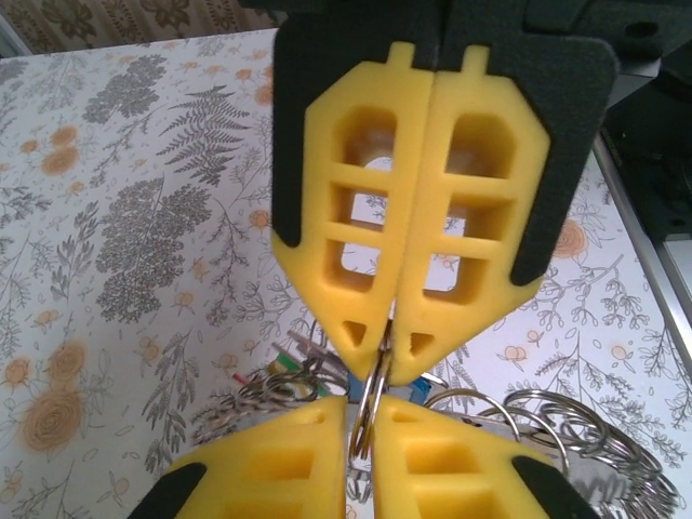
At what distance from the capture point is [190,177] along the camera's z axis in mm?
412

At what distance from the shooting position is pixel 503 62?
6.4 cm

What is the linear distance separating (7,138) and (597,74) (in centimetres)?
61.0

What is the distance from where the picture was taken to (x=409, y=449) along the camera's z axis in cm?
6.9

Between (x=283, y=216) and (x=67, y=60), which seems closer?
(x=283, y=216)

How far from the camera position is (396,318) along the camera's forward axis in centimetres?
8.5

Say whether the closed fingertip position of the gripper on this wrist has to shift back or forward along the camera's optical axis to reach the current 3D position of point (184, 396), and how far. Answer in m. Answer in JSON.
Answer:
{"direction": "forward", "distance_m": 0.203}

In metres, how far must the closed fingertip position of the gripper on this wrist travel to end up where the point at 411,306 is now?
0.029

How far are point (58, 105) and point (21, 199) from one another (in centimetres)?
15.1

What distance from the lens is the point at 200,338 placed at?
0.319 metres

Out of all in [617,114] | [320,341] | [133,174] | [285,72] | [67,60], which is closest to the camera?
[285,72]

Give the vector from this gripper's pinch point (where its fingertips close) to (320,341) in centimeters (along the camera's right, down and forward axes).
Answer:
(-2.3, 2.4, 21.3)

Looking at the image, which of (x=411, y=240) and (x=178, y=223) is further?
(x=178, y=223)

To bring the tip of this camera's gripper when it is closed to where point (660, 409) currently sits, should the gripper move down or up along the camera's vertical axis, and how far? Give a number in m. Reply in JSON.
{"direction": "down", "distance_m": 0.058}

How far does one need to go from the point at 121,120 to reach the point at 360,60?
1.632 feet

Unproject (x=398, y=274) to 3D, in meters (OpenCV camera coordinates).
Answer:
(0.009, 0.003, 0.080)

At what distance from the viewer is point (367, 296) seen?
0.084 m

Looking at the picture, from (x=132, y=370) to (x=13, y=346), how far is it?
11.0cm

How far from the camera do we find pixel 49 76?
540mm

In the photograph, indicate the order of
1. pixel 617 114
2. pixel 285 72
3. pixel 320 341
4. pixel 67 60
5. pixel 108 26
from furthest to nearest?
pixel 108 26
pixel 67 60
pixel 617 114
pixel 320 341
pixel 285 72

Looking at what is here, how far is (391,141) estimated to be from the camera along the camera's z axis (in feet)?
0.272

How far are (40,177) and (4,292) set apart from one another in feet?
0.453

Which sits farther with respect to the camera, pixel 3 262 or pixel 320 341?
pixel 3 262

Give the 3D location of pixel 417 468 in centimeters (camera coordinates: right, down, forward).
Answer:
(1.0, 3.1, 6.2)

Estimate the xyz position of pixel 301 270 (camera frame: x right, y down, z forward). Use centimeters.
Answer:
(-1.0, 0.2, 8.4)

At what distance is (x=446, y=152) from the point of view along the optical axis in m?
0.071
